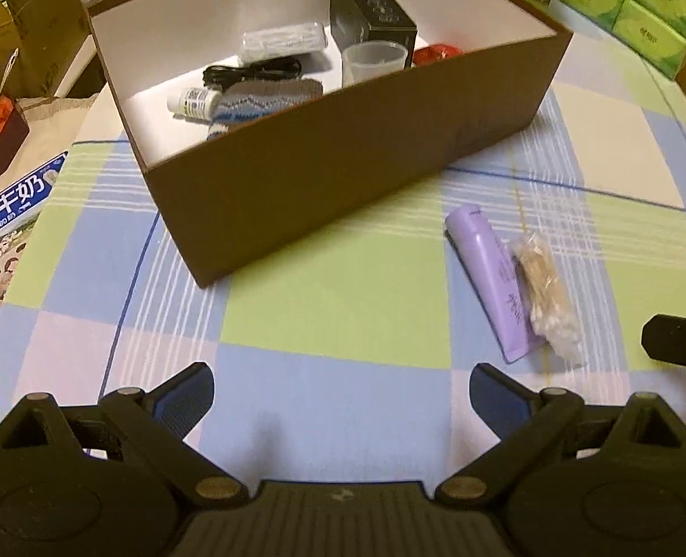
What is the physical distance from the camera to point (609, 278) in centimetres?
28.8

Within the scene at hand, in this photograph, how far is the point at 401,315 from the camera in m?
0.265

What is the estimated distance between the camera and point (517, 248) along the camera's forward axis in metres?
0.271

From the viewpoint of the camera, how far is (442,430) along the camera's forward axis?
0.757ft

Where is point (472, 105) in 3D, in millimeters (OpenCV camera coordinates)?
(92, -122, 270)

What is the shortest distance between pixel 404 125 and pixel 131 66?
0.271 meters

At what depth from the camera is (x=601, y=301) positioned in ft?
0.911

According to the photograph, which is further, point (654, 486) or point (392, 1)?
point (392, 1)

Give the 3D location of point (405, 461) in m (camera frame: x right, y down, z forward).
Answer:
(0.036, 0.104, 0.221)

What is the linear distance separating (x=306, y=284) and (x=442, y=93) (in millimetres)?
151

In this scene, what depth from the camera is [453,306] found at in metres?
0.271

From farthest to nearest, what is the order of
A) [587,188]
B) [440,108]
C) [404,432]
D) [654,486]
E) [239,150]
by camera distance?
1. [587,188]
2. [440,108]
3. [404,432]
4. [239,150]
5. [654,486]

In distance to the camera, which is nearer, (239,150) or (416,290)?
(239,150)

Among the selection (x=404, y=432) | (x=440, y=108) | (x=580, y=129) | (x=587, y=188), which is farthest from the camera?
(x=580, y=129)

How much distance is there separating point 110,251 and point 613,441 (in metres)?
0.310

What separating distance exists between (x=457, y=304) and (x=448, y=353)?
0.117 feet

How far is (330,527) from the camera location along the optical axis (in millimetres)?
53

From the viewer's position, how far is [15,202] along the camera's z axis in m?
0.482

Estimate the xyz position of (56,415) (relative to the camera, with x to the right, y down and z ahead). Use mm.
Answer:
(-64, 31, 74)

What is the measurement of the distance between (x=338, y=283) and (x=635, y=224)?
0.280m

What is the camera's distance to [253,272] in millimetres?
274

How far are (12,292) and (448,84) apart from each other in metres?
0.348

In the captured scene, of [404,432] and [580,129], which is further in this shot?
[580,129]
